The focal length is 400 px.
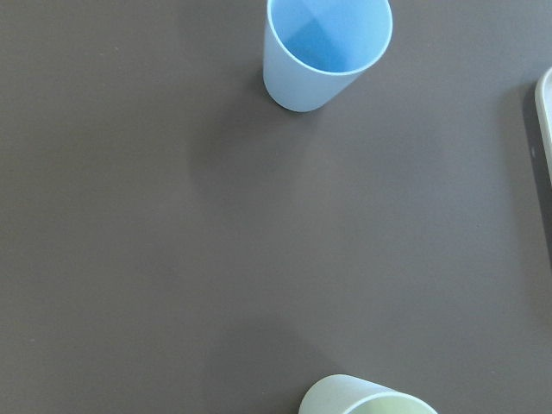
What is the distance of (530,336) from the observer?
1.034ft

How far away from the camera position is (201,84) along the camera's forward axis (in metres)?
0.30

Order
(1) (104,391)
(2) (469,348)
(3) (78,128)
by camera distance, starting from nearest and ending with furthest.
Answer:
(1) (104,391)
(3) (78,128)
(2) (469,348)

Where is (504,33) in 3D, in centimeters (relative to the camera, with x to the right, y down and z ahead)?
(20.3, -15.7, 35.6)

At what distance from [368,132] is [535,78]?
0.17 meters

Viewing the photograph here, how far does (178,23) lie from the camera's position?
304 millimetres

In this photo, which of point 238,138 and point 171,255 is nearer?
point 171,255

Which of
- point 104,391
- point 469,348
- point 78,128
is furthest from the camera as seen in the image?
point 469,348

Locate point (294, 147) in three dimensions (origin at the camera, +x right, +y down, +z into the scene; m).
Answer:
(0.014, -0.047, 0.305)

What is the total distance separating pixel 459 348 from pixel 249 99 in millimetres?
247

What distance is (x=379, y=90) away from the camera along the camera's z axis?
0.33 metres

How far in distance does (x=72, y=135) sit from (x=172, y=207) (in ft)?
0.28

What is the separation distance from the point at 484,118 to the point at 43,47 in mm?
347

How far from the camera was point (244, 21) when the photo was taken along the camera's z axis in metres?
0.31

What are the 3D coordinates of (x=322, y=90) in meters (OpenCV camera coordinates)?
(0.030, -0.077, 0.260)

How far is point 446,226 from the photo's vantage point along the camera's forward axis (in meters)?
0.32

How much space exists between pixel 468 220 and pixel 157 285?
9.59 inches

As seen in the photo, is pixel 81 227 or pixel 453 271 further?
pixel 453 271

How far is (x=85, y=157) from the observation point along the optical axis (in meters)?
0.28

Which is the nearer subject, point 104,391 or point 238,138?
point 104,391

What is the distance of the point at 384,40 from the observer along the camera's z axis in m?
0.24

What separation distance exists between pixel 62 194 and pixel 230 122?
0.13 metres

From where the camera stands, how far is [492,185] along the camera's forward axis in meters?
0.33
